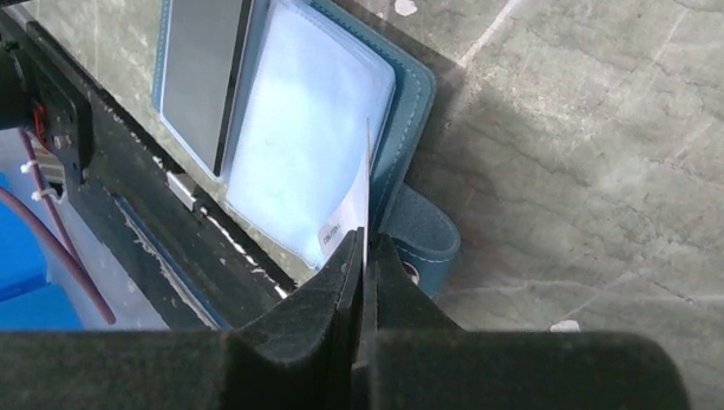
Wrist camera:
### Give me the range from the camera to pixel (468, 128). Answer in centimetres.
14.8

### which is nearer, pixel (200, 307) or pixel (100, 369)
pixel (100, 369)

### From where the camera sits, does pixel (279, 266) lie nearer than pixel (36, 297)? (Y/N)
Y

